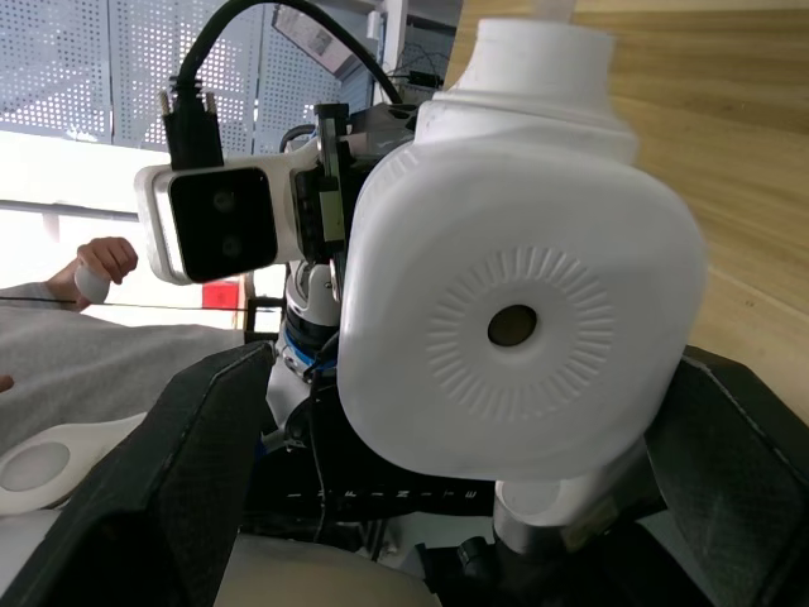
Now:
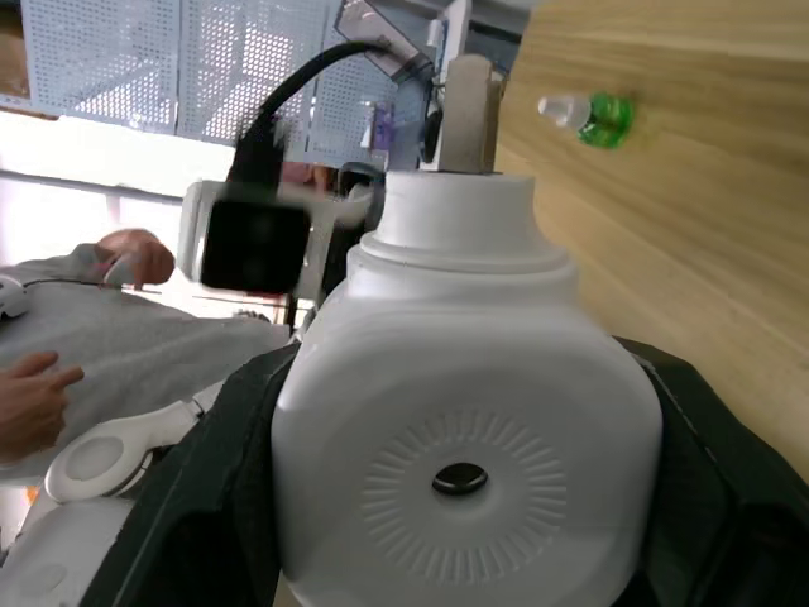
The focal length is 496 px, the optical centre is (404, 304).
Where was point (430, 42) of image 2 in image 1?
[370, 34]
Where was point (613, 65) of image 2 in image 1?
hidden
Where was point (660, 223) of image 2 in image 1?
hidden
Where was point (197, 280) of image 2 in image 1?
moved
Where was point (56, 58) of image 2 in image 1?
out of view
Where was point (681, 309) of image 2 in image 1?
hidden
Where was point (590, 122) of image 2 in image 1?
hidden
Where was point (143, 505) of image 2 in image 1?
on the gripper
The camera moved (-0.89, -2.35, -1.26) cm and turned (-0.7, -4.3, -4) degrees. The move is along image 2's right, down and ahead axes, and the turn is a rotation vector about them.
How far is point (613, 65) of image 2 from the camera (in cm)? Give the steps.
Match in image 1: hidden, so can't triangulate
Estimated depth ~ 44.7 cm
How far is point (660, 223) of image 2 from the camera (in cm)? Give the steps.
Match in image 1: hidden, so can't triangulate
Estimated depth ~ 37.2 cm
